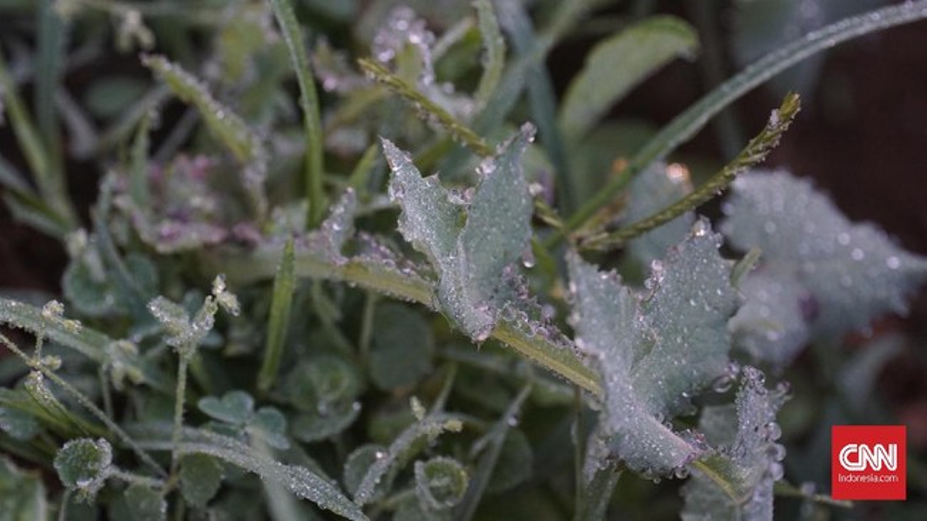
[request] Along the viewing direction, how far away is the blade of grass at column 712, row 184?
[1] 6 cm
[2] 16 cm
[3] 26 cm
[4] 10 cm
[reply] 3
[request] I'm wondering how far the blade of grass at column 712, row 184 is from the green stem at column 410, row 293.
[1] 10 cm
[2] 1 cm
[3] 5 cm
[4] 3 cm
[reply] 3
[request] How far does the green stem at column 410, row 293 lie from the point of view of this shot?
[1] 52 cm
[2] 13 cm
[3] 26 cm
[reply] 3
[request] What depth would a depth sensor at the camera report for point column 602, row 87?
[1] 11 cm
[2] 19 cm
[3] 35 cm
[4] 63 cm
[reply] 3
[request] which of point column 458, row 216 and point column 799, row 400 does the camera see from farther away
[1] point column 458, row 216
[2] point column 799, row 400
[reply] 2
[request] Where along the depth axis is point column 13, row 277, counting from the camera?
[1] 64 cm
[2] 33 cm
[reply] 2
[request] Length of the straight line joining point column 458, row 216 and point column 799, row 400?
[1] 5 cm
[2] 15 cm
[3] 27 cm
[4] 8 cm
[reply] 2
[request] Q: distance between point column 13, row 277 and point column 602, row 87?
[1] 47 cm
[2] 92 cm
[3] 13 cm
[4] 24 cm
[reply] 3
